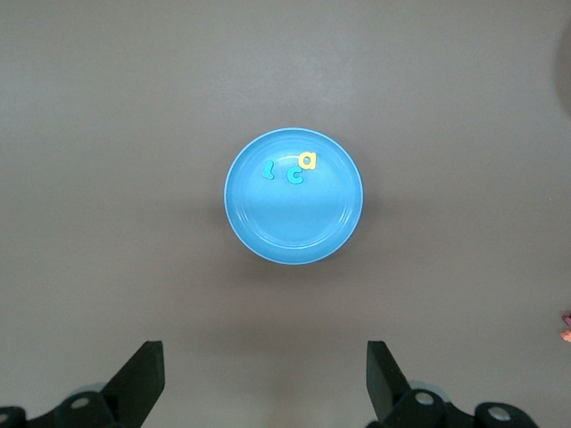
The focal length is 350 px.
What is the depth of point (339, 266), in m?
0.540
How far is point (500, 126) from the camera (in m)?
0.486
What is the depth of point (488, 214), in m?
0.515
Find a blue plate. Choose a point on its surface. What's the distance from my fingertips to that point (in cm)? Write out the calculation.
Where the fingertips would meet: pixel (266, 348), depth: about 16.4 cm
Blue plate: pixel (293, 223), depth: about 52.1 cm
Ahead = object depth - fingertip depth = 52.1 - 16.4 = 35.7 cm
Right of the fingertips: about 1.9 cm
Down from the fingertips: about -5.4 cm
Distance = sqrt(ahead^2 + right^2 + down^2) = sqrt(35.7^2 + 1.9^2 + (-5.4)^2) = 36.2 cm
